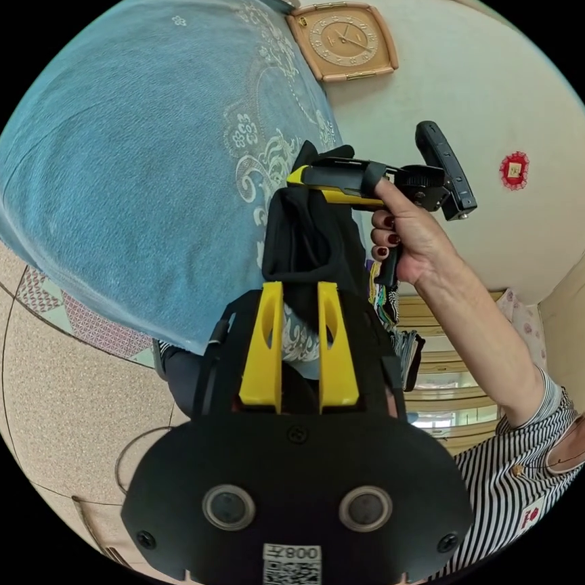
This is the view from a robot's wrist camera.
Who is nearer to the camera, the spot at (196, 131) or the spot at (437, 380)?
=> spot at (196, 131)
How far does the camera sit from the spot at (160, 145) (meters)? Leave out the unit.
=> 0.086
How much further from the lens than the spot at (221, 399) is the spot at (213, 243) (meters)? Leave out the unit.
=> 0.079
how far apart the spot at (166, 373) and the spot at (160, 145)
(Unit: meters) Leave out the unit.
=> 0.599
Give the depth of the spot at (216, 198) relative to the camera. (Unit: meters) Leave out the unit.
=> 0.140
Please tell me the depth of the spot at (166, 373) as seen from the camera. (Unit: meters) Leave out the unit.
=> 0.479
